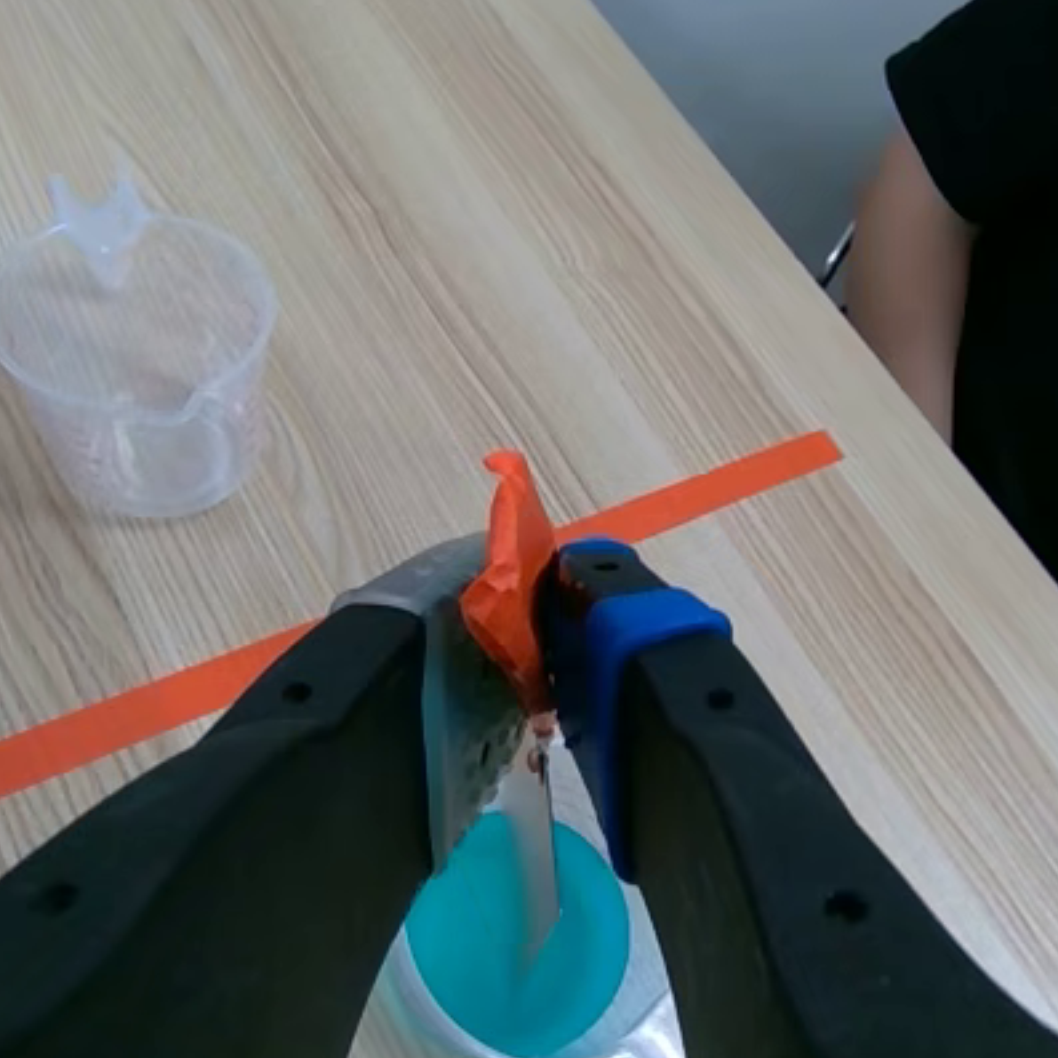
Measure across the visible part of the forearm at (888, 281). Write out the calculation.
True size ≈ 7.9 cm
Edge pixels: (848, 277), (964, 290)
Size in pixels = √((964 − 848)² + (290 − 277)²) = 117 px
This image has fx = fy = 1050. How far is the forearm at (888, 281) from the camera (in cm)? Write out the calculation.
Distance from the camera = focal length × true size / size in pixels = 1050 × 7.9 / 117 = 70.9 cm
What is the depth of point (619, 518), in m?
0.475
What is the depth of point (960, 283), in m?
0.713
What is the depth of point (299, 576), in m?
0.418
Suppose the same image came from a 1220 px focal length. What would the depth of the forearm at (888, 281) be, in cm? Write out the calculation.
Distance from the camera = focal length × true size / size in pixels = 1220 × 7.9 / 117 = 82.4 cm
